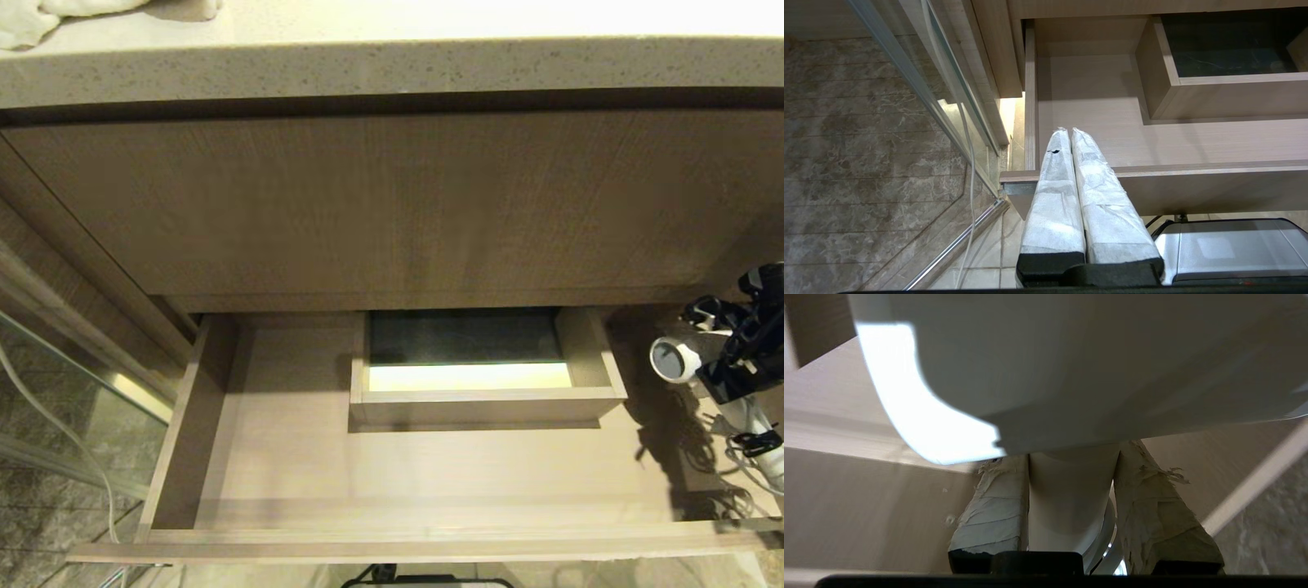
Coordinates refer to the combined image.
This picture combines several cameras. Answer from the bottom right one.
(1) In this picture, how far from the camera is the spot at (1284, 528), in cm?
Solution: roughly 21.1 cm
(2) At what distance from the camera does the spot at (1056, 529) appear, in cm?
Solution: roughly 12.1 cm
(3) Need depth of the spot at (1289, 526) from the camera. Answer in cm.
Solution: roughly 20.9 cm
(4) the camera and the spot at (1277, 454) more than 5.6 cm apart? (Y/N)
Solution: Y
